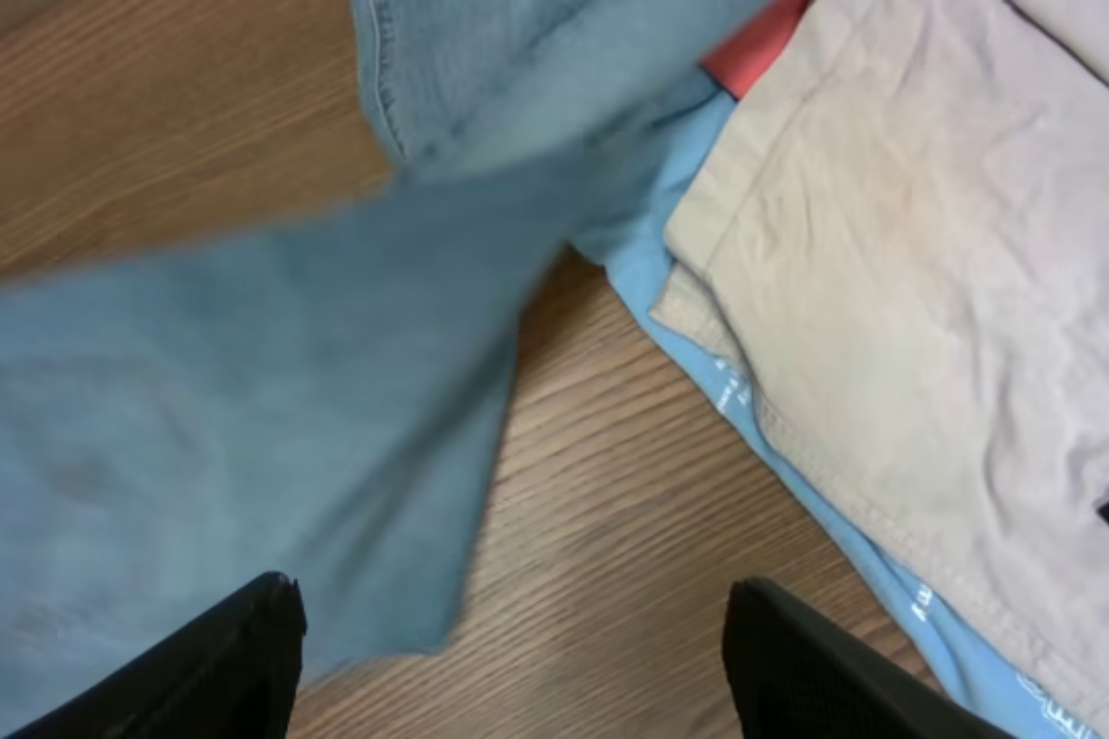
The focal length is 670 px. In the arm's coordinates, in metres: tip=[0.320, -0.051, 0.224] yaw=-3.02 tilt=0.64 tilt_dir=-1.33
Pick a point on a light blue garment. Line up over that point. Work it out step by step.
Light blue garment: pixel (990, 688)
Going straight down, the gripper lands at: (556, 539)
Gap right in the picture ≈ 0.183 m
Gap up in the picture ≈ -0.061 m
Picture right, in the arm's axes = (cos(yaw), sin(yaw)) = (cos(-3.02), sin(-3.02)) = (-0.993, -0.121)
Picture up, in the arm's axes = (-sin(yaw), cos(yaw)) = (0.121, -0.993)
Move = gap right × picture right + gap up × picture up = 0.183 × (-0.993, -0.121) + (-0.061) × (0.121, -0.993) = (-0.189, 0.038) m
New position = tip + move = (0.320, -0.051) + (-0.189, 0.038) = (0.131, -0.013) m
Length of the move = √((-0.189)² + 0.038²) = 0.193 m
Already lined up (within 0.02 m)? 0.193 ≥ 0.02, so no
